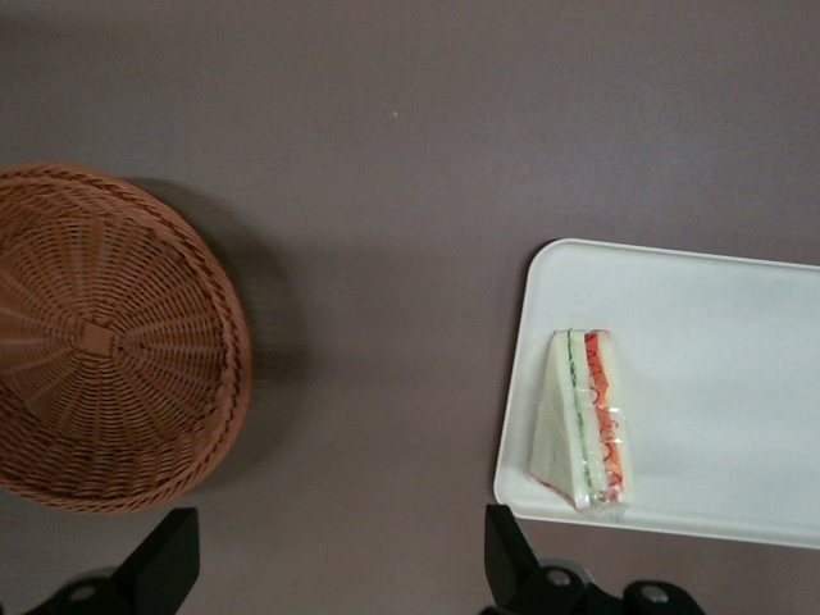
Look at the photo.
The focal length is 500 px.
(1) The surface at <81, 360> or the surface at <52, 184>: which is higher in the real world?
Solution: the surface at <52, 184>
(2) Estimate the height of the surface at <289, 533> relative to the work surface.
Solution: roughly 0.0 inches
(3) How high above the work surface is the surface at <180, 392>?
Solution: roughly 0.6 inches
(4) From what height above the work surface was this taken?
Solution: roughly 16.9 inches
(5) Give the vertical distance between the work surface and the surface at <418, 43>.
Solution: roughly 0.0 inches
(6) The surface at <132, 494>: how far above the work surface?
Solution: roughly 1.9 inches
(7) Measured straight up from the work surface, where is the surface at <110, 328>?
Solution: roughly 0.7 inches
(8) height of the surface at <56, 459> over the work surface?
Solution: roughly 1.0 inches
